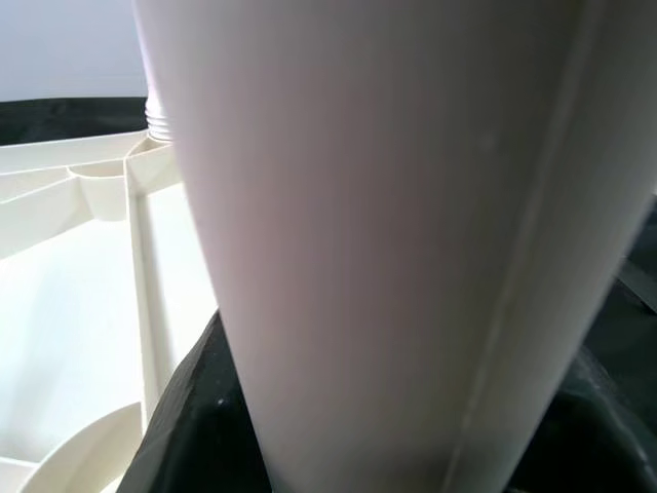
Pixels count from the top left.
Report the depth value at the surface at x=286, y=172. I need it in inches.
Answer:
1.8 inches
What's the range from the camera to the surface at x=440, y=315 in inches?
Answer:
2.0 inches
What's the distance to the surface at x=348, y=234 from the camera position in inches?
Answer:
1.9 inches
